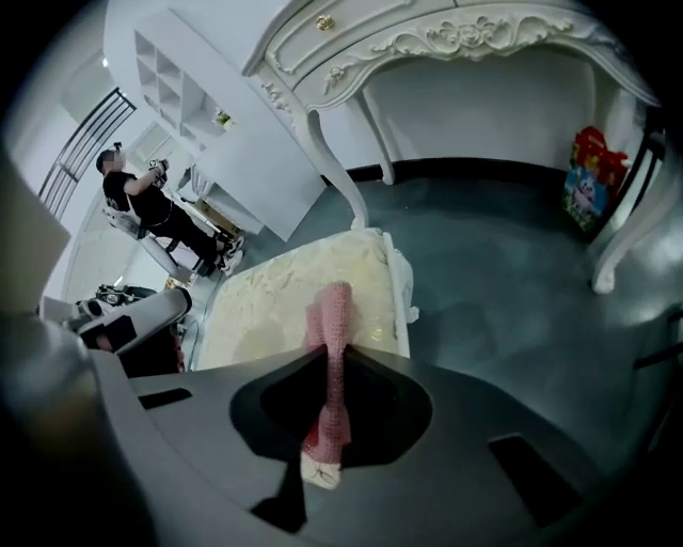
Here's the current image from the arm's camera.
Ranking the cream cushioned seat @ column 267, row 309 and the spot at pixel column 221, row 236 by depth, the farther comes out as the spot at pixel column 221, row 236.
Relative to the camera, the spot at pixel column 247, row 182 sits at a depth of eighty-one centimetres.
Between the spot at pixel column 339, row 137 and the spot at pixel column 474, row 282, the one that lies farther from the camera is the spot at pixel column 339, row 137.
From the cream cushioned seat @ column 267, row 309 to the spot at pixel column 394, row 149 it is ninety-two centimetres.
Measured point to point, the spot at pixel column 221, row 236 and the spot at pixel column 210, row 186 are one hundred forty-nine centimetres apart.
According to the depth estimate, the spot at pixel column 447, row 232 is fifty-five centimetres from the camera.
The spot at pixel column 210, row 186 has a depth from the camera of seventy-six centimetres.
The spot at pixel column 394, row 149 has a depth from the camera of seventy centimetres.
